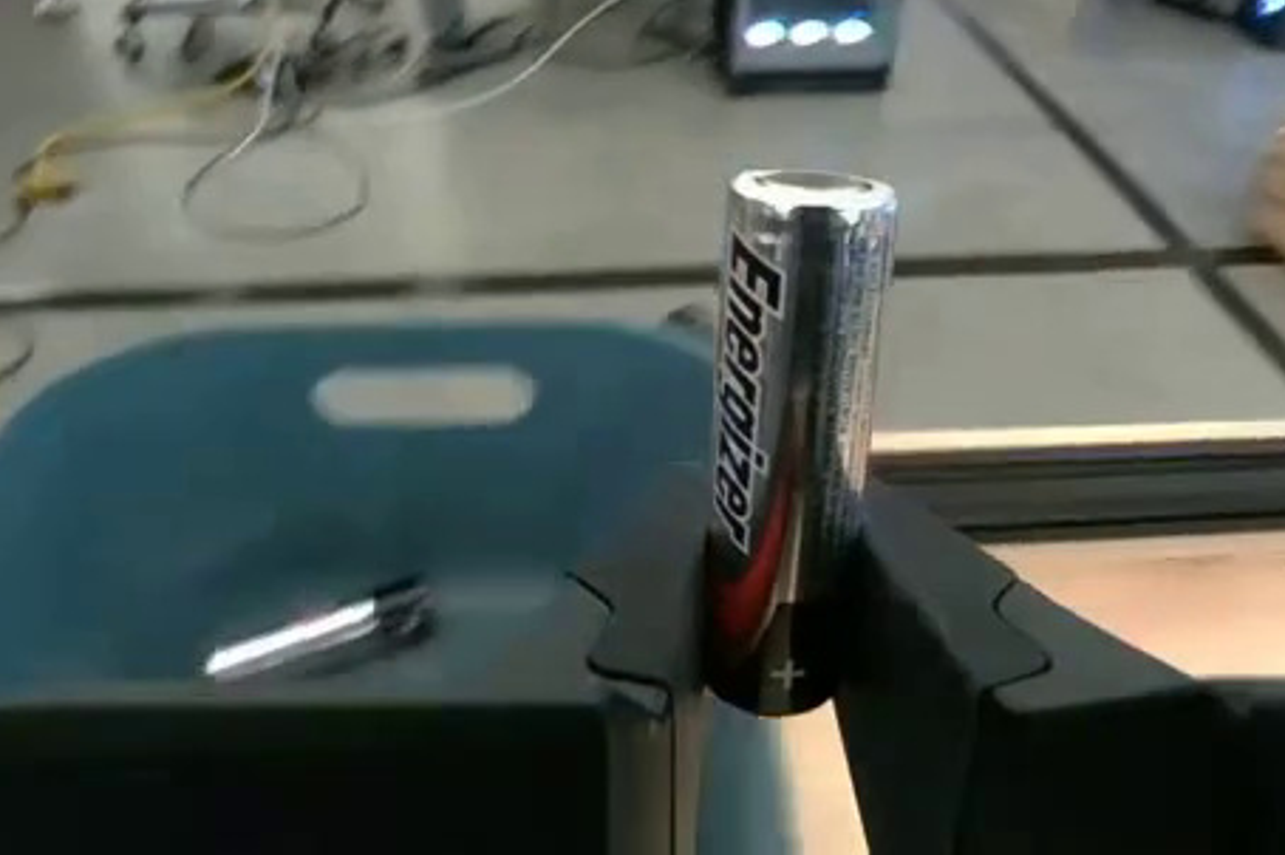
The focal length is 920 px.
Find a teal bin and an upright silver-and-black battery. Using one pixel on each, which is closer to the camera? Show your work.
Teal bin: pixel (134, 502), depth ~ 19.0 cm
Upright silver-and-black battery: pixel (788, 428), depth ~ 7.3 cm
Depths: 7.3 < 19.0
Closer to the camera: upright silver-and-black battery
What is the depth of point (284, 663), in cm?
20.5
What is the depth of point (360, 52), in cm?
261.3
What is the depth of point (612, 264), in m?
1.839
